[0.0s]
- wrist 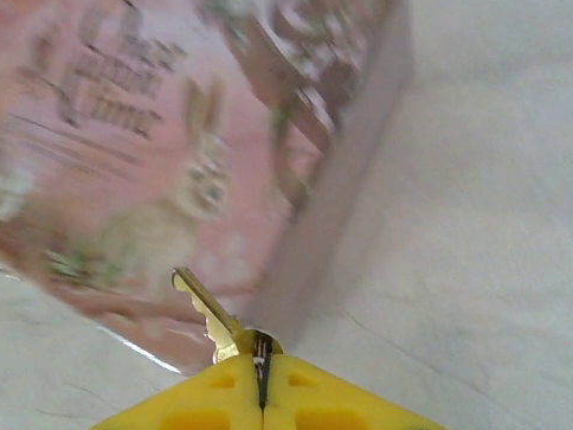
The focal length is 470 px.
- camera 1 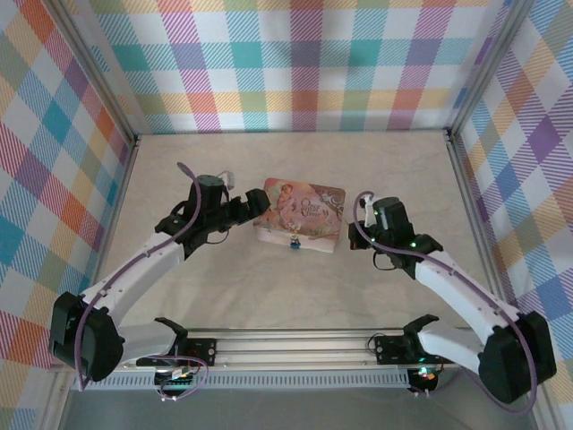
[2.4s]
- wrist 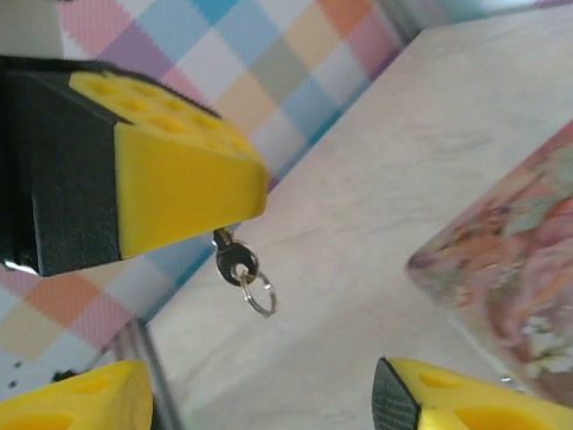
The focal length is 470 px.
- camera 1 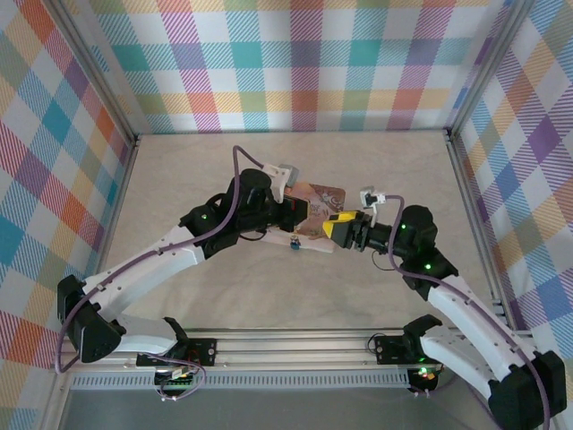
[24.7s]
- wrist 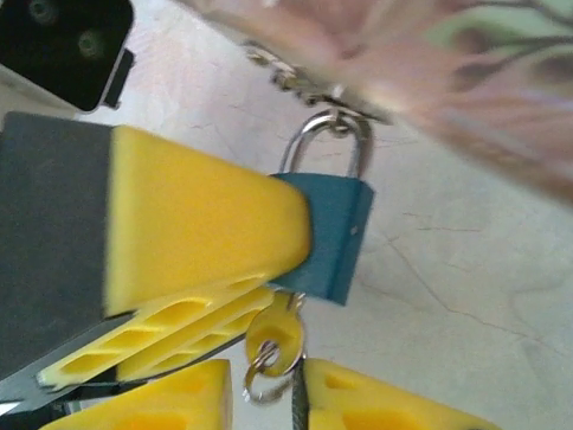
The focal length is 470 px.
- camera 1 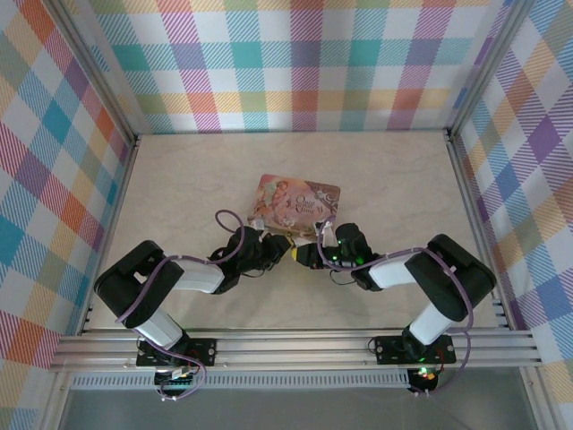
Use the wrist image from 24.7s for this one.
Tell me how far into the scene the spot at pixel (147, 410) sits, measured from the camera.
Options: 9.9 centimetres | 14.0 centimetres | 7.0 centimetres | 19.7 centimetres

7.0 centimetres

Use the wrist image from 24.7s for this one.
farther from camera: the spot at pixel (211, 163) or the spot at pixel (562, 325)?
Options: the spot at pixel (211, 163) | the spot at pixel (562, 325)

the spot at pixel (562, 325)

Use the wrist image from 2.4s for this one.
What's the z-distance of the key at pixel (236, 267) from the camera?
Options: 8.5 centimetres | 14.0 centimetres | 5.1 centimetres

14.0 centimetres

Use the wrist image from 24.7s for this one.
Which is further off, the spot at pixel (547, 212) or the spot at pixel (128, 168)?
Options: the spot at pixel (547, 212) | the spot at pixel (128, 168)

the spot at pixel (547, 212)

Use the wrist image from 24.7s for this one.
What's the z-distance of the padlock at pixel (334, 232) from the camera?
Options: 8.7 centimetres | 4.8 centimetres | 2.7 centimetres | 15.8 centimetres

8.7 centimetres

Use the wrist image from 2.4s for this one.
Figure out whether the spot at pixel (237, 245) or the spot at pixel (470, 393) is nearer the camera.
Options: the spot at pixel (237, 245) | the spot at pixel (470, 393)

the spot at pixel (470, 393)

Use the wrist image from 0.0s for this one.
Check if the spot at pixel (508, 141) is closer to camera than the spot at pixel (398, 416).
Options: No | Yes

No

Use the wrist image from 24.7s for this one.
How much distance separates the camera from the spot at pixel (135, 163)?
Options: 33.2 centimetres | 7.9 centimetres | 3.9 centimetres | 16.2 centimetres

7.9 centimetres

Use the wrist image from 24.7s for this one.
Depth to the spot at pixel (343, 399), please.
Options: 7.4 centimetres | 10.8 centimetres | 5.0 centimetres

7.4 centimetres

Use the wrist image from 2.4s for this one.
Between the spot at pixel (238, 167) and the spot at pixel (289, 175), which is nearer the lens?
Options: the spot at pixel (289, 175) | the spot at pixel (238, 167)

the spot at pixel (238, 167)

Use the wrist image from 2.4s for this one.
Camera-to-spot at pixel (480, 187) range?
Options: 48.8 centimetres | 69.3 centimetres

48.8 centimetres

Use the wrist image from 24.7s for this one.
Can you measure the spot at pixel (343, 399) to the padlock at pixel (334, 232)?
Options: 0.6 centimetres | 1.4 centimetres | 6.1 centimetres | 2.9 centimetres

2.9 centimetres

